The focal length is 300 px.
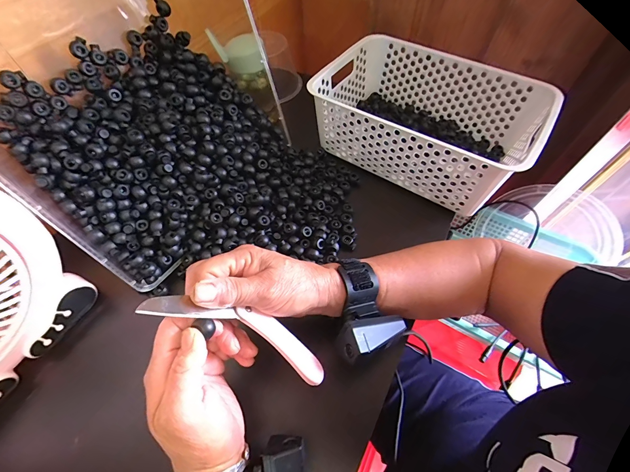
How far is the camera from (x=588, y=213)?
0.60 meters

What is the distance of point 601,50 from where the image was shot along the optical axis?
43.9 centimetres

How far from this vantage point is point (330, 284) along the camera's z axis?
272mm

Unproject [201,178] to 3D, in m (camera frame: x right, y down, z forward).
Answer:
(-0.144, -0.074, 0.377)

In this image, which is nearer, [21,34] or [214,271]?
[214,271]

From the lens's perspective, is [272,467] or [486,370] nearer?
[272,467]

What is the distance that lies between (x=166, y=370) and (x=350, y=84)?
0.51 meters

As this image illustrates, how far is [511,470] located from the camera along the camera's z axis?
0.21 meters

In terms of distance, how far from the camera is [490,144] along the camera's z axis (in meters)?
0.50

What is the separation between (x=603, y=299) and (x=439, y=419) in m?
0.26

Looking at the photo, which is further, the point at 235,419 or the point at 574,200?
the point at 574,200

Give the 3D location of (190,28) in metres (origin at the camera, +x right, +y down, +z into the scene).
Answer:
(-0.215, -0.360, 0.514)

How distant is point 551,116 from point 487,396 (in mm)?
401

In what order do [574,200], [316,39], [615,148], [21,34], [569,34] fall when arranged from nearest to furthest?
[21,34]
[569,34]
[615,148]
[574,200]
[316,39]

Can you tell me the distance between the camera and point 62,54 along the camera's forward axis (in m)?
0.35

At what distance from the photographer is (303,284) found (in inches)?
10.13

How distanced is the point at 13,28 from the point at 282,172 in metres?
0.33

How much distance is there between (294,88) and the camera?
65.0cm

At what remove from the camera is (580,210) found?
59.9cm

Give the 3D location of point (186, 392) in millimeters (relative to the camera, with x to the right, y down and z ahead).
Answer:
(-86, 105, 197)

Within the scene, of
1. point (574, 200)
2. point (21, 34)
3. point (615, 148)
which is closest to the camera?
point (21, 34)

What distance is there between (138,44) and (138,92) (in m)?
0.06

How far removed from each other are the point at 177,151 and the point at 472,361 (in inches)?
25.35
